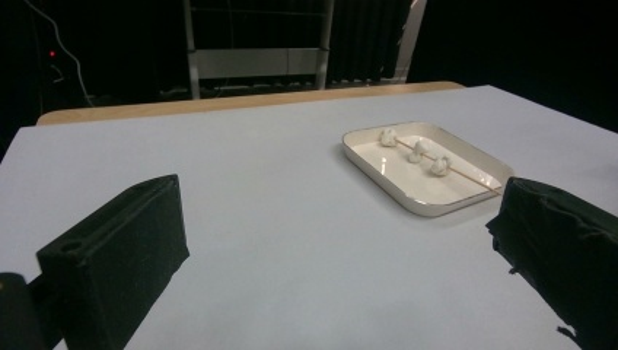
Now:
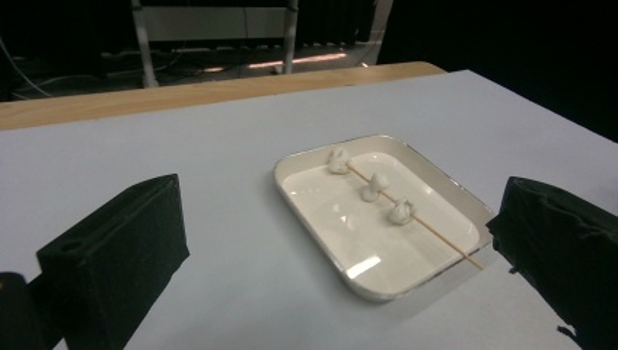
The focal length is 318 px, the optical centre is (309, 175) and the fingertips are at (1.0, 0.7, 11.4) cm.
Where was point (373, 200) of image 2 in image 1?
[417, 162]
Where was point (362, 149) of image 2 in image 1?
[404, 133]
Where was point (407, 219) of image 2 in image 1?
[445, 170]
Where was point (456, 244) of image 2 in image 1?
[484, 183]
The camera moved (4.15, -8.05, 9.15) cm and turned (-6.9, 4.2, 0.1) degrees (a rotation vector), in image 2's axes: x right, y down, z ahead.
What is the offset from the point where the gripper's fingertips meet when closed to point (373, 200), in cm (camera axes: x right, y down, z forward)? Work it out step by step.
In image 1: (417, 162)
Lens distortion: small
Without the rotation = (417, 162) rotated by (6.9, -4.2, -0.1) degrees = (393, 124)
Shift in y = 124 - 200 = -76 px
Pixels from centre = 124 - 175 = -51 px
Depth = (focal length · move down - pixels from centre · move ahead) / shift = (318 · (-8.05) - (-51) · 9.15) / (-76) = (-2559.9 - (-466.65)) / (-76) = -2093.25 / (-76) = 27.5 cm
Right of the camera = (x - centre x) · depth / focal length = (373 - 309) · 27.5 / 318 = 5.5 cm
Down from the camera = (y - centre y) · depth / focal length = (200 - 175) · 27.5 / 318 = 2.2 cm
From the fingertips = (right, down, depth) - fingertips = (5.5, 2.2, 27.5) - (1.0, 0.7, 11.4) = (4.5, 1.5, 16.1) cm
Is that point where the fingertips would close? no
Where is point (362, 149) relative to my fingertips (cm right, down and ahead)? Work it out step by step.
In image 1: (404, 133)
Lens distortion: small
Without the rotation = (404, 133) rotated by (6.9, -4.2, -0.1) degrees = (381, 94)
Shift in y = 94 - 149 = -55 px
Pixels from centre = 94 - 175 = -81 px
Depth = (focal length · move down - pixels from centre · move ahead) / shift = (318 · (-8.05) - (-81) · 9.15) / (-55) = (-2559.9 - (-741.15)) / (-55) = -1818.75 / (-55) = 33.1 cm
Right of the camera = (x - centre x) · depth / focal length = (362 - 309) · 33.1 / 318 = 5.5 cm
Down from the camera = (y - centre y) · depth / focal length = (149 - 175) · 33.1 / 318 = -2.7 cm
From the fingertips = (right, down, depth) - fingertips = (5.5, -2.7, 33.1) - (1.0, 0.7, 11.4) = (4.5, -3.4, 21.7) cm
Is that point where the fingertips would close? no
